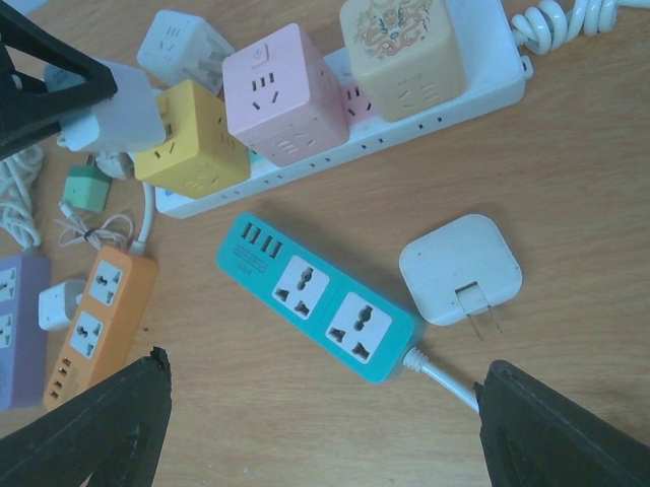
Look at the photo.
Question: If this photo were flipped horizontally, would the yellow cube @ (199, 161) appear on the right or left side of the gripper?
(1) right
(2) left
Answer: 1

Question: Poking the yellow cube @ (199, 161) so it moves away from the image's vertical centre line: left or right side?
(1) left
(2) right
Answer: 2

